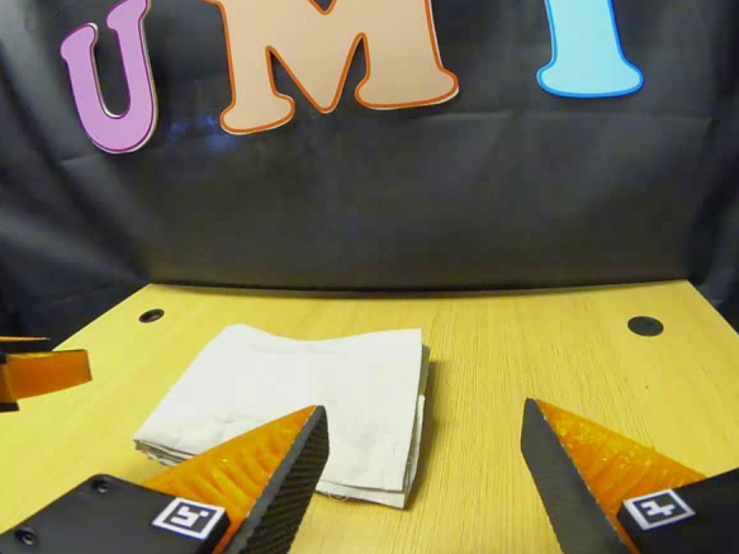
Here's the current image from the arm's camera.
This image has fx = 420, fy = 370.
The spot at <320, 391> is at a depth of 419 mm.
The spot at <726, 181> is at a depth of 455 mm.
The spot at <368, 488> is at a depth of 327 mm.
